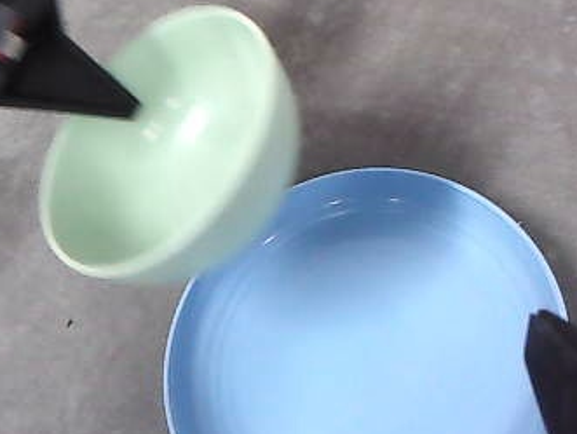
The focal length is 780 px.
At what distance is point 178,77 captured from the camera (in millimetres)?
418

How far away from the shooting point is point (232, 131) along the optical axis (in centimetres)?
41.6

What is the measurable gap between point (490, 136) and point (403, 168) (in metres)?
0.051

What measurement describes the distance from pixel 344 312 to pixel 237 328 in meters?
0.058

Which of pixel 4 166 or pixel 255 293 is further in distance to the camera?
pixel 4 166

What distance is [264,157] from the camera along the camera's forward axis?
1.129 feet

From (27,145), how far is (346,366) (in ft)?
1.034

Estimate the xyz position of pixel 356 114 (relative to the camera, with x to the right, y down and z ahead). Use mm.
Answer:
(43, -65, 493)

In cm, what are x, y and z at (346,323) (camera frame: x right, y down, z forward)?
(3.0, 5.5, 41.7)

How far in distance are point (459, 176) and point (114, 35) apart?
0.317 metres

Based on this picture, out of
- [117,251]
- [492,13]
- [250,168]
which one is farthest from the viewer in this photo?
[492,13]

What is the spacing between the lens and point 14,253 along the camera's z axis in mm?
527

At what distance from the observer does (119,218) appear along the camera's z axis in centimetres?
41.5

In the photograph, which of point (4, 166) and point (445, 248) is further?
point (4, 166)

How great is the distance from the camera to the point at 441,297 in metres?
0.412

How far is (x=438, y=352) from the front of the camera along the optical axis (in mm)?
398

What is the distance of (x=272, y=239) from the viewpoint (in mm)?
447

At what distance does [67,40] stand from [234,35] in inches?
3.27

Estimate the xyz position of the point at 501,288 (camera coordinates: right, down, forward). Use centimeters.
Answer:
(10.4, 3.5, 39.9)

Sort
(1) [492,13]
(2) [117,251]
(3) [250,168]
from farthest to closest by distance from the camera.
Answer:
(1) [492,13], (2) [117,251], (3) [250,168]

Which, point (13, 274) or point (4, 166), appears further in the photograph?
point (4, 166)

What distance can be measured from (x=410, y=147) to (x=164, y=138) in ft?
0.475

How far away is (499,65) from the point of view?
0.477 metres
